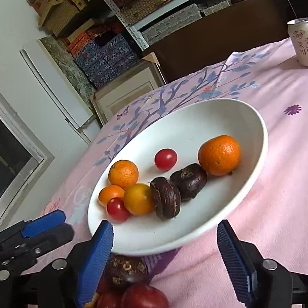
Estimate the actual length of the dark brown fruit at <165, 198>. Report lengths in centimeters. Round it. Format: JSON
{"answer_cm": 4}
Of the dark brown fruit at <165, 198> and the red tomato at <117, 209>, which has the smaller depth? Format: JSON
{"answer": "dark brown fruit"}
How far into the scene is the drink can at <306, 41>, counting from the camera? Report lengths in centimeters. Round it. Format: JSON
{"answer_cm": 25}
Next, the distance between the drink can at <306, 41> and the red tomato at <117, 209>. Report lengths in centimeters. Round it. Format: JSON
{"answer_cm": 41}
